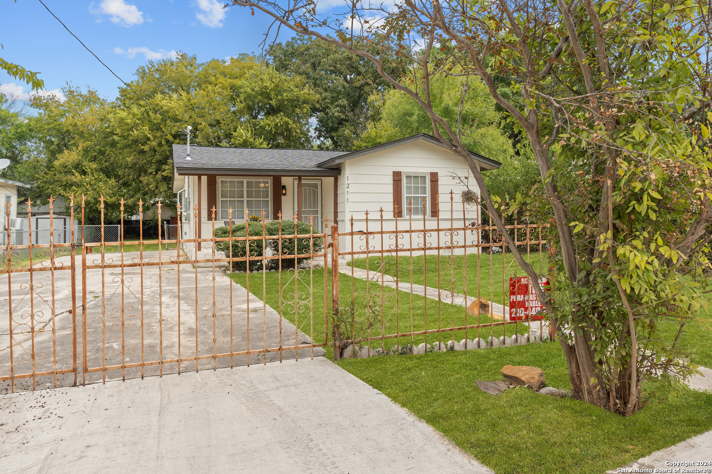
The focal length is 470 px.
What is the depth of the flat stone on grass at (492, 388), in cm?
445.7
